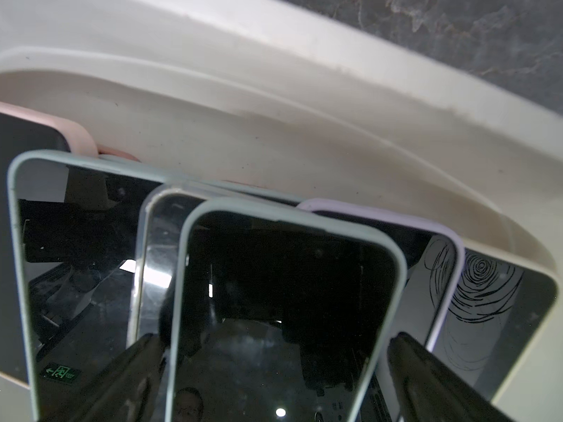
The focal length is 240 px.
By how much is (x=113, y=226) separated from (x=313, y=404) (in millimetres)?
109

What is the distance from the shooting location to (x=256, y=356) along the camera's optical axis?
0.315 ft

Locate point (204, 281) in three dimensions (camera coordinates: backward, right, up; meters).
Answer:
(-0.087, -0.028, -0.024)

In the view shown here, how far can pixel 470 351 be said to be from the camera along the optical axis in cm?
12.1

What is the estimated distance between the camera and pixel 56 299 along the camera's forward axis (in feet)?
0.34

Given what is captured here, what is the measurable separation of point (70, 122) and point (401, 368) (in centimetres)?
16.7

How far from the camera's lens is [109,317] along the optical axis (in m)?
0.10

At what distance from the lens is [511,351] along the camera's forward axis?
0.402 feet

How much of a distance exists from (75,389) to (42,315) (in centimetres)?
4.1

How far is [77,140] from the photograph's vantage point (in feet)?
0.33

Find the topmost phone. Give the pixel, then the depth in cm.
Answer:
(285, 310), 9.2 cm

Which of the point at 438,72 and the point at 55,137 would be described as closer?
the point at 438,72

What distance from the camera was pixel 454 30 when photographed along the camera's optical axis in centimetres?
12.4

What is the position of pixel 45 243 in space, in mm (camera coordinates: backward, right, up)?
(-97, -99, -13)

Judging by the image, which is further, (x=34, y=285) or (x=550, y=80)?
(x=550, y=80)

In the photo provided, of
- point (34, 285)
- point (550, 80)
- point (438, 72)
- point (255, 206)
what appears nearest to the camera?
point (438, 72)

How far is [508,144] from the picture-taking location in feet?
0.20
